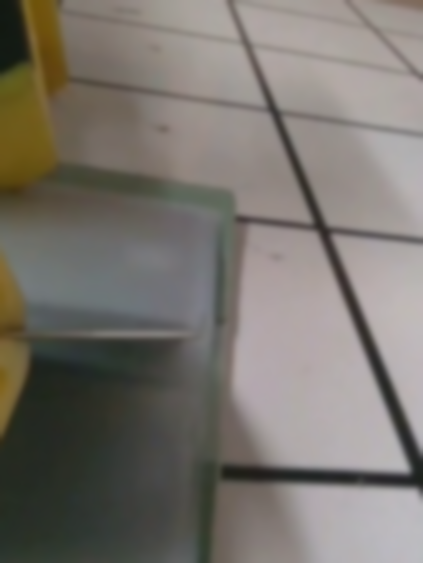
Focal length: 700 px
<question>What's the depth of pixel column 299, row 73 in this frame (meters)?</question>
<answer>0.354</answer>
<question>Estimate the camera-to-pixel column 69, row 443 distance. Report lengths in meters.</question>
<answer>0.121</answer>
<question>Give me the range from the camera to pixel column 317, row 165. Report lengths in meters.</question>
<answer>0.258</answer>
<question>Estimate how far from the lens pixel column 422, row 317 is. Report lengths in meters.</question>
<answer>0.184</answer>
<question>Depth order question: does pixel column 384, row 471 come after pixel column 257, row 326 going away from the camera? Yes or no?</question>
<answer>No</answer>
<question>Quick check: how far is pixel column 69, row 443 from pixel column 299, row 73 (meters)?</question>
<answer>0.276</answer>
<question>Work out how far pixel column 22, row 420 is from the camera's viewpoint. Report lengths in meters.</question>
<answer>0.124</answer>
